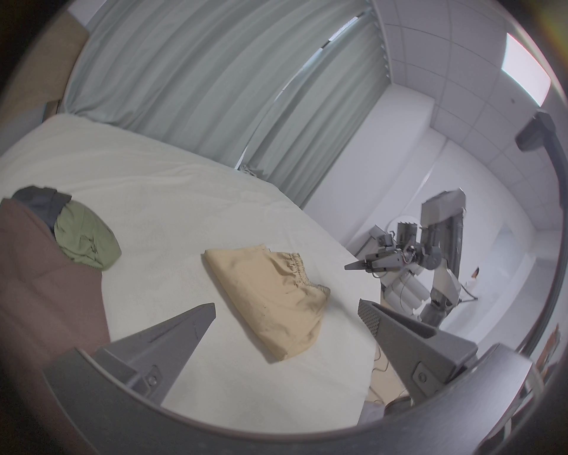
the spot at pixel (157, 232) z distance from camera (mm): 271
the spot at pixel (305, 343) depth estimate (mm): 245
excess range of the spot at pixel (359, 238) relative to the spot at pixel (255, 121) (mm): 1267
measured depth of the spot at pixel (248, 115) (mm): 1036
